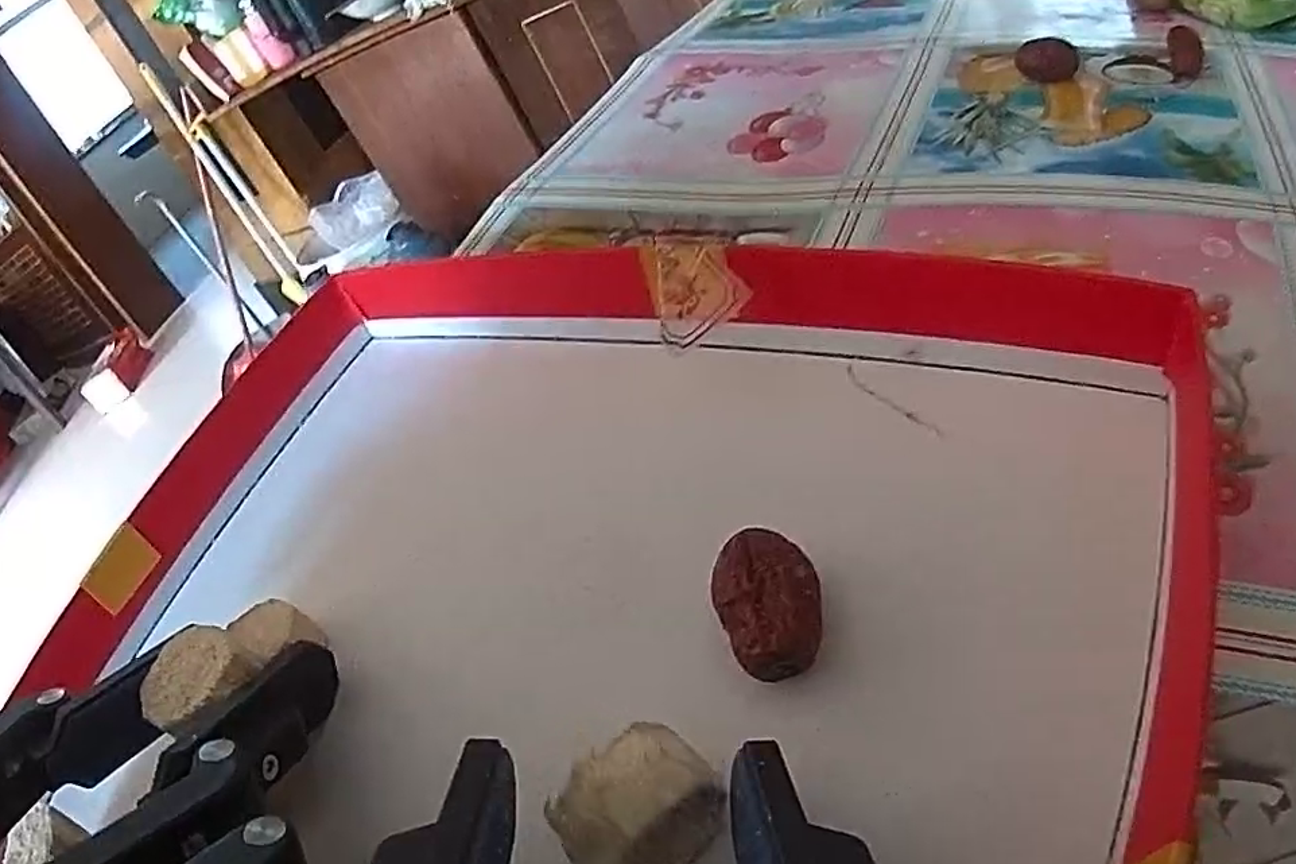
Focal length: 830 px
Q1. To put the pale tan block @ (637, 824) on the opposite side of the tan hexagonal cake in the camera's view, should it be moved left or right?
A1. left

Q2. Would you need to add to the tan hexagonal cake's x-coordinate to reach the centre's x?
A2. yes

